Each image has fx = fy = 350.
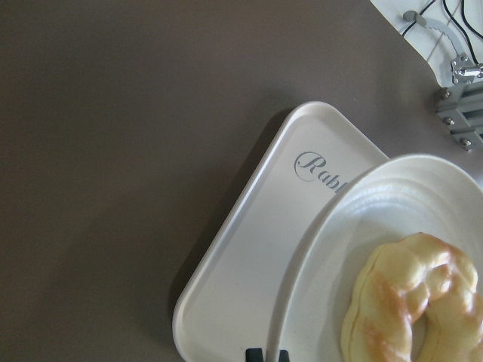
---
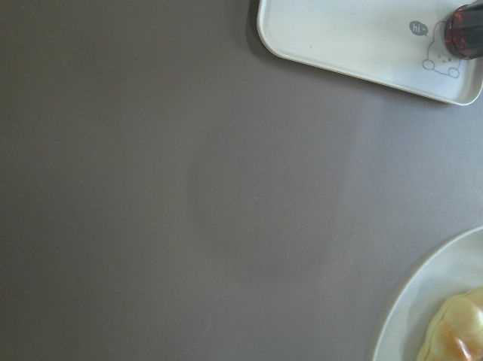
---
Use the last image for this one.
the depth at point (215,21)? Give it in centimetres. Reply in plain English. Close to 34.2cm.
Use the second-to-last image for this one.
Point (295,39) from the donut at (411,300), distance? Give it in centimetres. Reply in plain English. approx 23.4cm
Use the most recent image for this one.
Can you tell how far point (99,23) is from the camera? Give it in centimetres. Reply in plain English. Somewhere near 31.0cm.
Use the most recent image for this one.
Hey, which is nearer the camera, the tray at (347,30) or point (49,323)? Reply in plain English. Pretty sure it's point (49,323).
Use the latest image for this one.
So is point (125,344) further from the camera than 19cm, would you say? Yes
